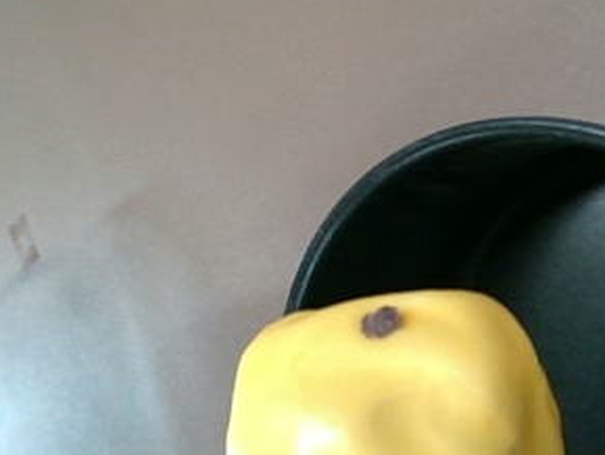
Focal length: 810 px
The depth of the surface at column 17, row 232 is 52.7 cm.
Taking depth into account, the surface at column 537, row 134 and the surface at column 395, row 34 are 14.3 cm apart.
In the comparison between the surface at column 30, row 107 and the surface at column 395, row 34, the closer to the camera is the surface at column 395, row 34.
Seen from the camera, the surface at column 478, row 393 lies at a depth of 12.1 cm.
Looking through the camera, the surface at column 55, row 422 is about 50.4 cm away.
